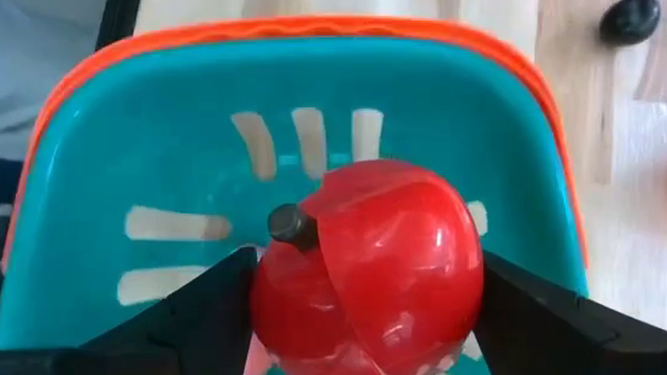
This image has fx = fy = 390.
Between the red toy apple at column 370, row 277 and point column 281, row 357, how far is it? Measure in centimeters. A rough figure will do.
3
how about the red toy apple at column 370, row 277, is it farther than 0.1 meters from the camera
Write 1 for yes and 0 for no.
0
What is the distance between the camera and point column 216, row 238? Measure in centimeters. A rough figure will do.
20
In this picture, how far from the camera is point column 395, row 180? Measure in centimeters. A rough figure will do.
9
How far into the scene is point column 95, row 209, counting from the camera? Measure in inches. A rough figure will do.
6
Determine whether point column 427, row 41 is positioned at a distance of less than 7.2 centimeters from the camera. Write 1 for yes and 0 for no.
0
